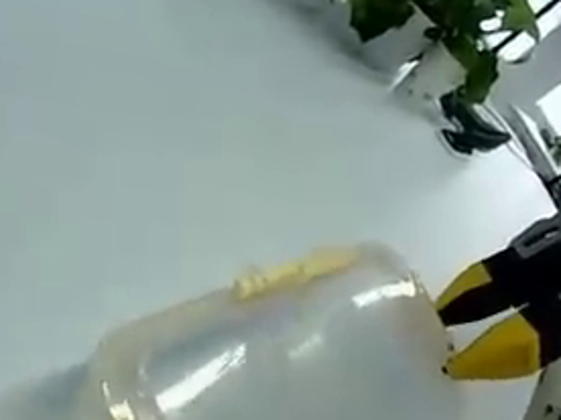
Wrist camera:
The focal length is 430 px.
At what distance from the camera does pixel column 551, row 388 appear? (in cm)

Roughly 250.3 centimeters.

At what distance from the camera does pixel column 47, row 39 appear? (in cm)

Roughly 25.6 centimeters.

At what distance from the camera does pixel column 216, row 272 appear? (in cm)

Roughly 23.3 centimeters.

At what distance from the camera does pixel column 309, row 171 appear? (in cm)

Roughly 35.1 centimeters.

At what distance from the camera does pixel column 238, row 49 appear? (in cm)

Roughly 40.1 centimeters.

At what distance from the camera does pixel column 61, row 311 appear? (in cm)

Roughly 16.7 centimeters.

